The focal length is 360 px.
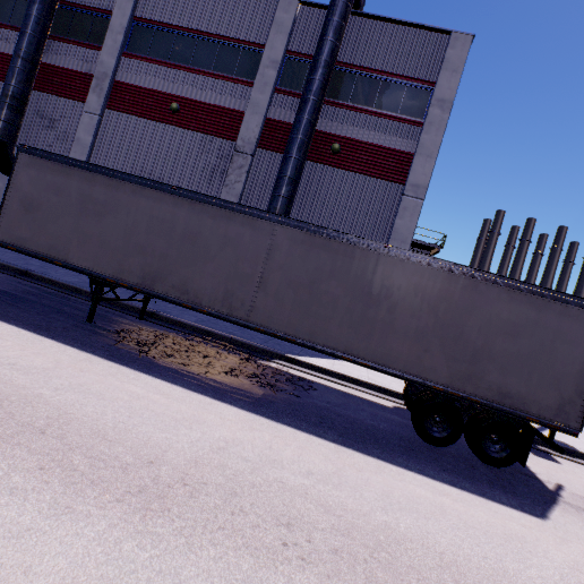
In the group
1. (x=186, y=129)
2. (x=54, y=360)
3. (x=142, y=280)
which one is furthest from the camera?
(x=186, y=129)

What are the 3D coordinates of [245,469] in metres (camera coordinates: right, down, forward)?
(-0.60, 2.33, 4.82)

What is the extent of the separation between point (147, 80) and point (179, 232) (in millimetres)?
13132

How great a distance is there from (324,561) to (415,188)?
14849 millimetres

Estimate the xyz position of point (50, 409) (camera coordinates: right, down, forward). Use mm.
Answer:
(-3176, 1548, 5007)

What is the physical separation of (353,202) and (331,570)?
47.9 feet

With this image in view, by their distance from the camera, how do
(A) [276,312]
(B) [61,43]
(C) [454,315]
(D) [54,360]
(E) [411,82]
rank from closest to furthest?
1. (D) [54,360]
2. (C) [454,315]
3. (A) [276,312]
4. (E) [411,82]
5. (B) [61,43]

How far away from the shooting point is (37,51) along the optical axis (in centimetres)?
1747

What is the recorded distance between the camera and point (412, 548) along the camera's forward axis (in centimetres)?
409

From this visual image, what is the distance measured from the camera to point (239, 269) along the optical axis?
893cm

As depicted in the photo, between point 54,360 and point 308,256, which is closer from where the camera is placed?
point 54,360

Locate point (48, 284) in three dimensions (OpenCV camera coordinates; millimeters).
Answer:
(-8383, -261, 13079)

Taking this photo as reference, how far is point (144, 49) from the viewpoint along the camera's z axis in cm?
1834

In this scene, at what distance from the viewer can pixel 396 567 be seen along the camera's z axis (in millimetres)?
3711

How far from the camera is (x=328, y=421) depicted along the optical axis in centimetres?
750

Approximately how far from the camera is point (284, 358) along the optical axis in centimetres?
1172

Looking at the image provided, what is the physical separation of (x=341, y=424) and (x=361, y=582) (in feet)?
13.6

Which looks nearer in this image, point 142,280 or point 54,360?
point 54,360

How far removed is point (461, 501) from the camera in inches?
219

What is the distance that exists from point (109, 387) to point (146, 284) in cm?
375

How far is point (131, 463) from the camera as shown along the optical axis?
169 inches

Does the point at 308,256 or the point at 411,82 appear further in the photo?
the point at 411,82

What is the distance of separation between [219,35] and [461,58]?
36.9 ft
